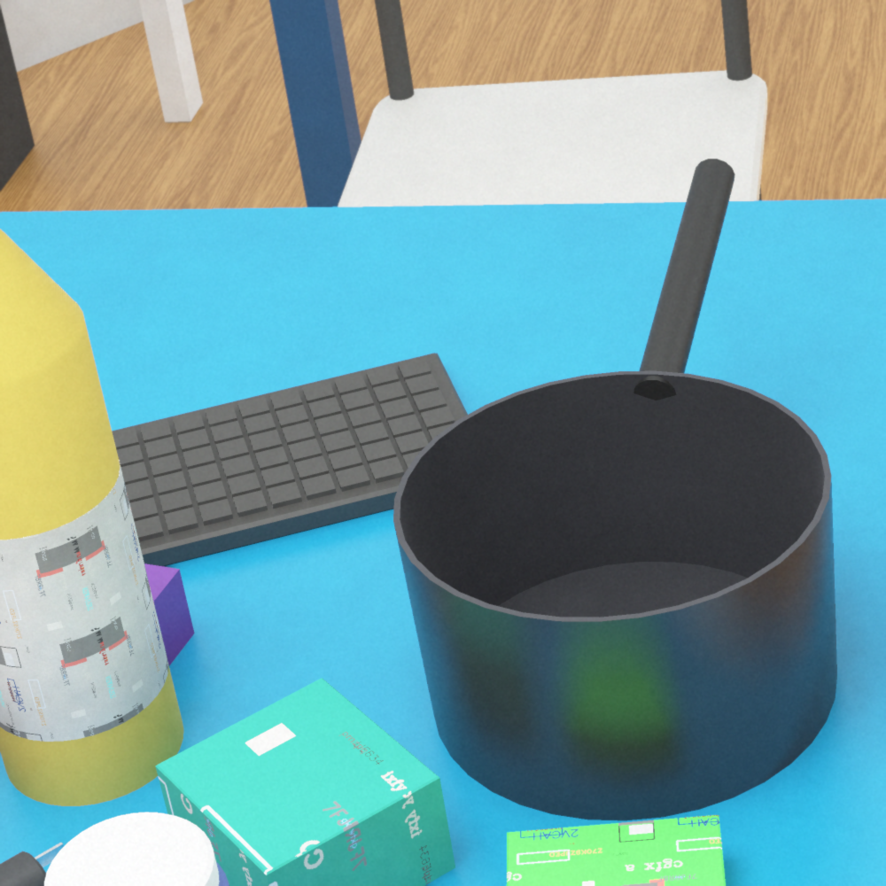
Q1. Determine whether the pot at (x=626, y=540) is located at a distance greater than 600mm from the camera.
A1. yes

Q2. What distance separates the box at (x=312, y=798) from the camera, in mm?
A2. 1104

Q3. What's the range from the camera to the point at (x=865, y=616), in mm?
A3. 1247

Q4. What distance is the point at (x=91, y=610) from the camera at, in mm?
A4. 1153

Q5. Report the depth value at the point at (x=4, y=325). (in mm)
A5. 1081

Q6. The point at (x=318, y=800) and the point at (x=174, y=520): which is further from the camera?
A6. point at (x=174, y=520)

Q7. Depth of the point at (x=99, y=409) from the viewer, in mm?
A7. 1130

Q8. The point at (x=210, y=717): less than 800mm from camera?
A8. no

